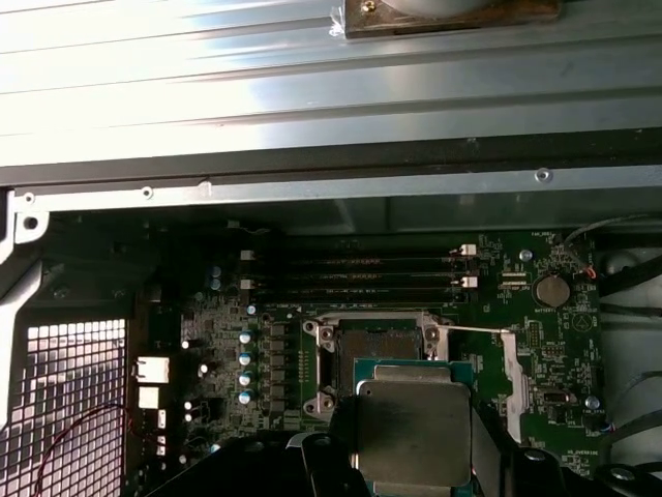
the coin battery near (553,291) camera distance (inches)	10.2
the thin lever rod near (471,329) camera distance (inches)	10.6
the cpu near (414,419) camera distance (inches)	5.7
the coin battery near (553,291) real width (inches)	0.8
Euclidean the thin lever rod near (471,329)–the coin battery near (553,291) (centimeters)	5.7
